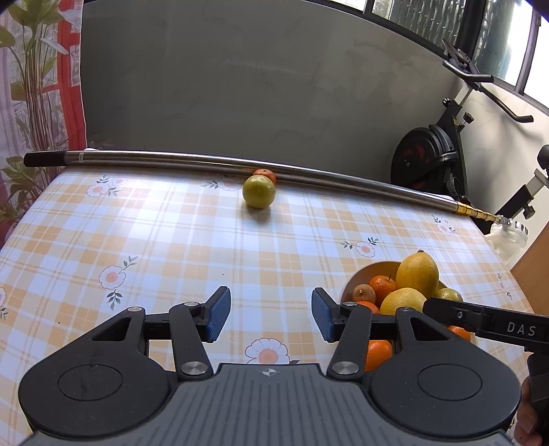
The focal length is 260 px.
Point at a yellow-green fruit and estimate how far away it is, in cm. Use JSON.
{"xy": [258, 189], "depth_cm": 34.6}
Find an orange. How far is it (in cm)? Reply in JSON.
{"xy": [384, 285], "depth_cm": 25.9}
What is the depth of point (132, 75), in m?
1.047
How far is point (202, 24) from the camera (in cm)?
92.2
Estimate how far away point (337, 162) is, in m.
1.520
